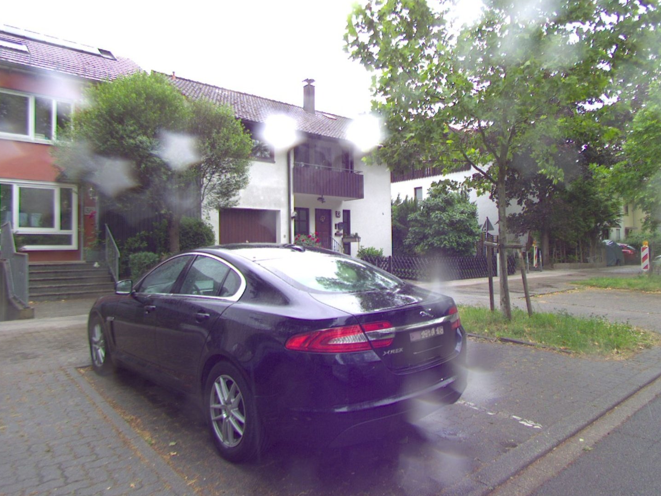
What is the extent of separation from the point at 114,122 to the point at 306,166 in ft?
26.3

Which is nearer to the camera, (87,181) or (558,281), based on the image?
(87,181)

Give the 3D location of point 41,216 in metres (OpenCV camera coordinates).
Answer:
(-9.05, -0.95, 14.46)

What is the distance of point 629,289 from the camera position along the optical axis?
46.4ft

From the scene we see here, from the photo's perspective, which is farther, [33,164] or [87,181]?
[33,164]

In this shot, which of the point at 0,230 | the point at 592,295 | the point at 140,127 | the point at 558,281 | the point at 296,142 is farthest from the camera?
the point at 296,142

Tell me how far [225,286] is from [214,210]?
40.7ft

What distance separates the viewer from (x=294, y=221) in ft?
57.6

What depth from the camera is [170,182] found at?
10.6m

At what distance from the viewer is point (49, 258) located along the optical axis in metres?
14.6

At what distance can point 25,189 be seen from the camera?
46.4 ft

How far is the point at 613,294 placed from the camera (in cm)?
1281

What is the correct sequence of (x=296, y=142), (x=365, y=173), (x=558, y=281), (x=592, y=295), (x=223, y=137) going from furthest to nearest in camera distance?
(x=365, y=173) → (x=296, y=142) → (x=558, y=281) → (x=592, y=295) → (x=223, y=137)

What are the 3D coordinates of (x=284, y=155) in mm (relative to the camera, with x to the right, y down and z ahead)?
(-1735, -3375, 17291)

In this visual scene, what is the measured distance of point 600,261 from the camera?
87.9 feet

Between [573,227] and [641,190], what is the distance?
337 inches

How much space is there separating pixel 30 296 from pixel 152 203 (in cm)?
349

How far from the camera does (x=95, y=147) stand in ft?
33.7

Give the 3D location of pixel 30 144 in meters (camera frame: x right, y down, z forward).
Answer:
(-9.36, -3.11, 14.31)

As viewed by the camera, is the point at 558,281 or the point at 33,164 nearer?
the point at 33,164

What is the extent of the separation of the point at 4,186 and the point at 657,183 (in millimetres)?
20076

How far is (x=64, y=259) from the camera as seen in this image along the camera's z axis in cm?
1486

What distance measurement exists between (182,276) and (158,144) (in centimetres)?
729
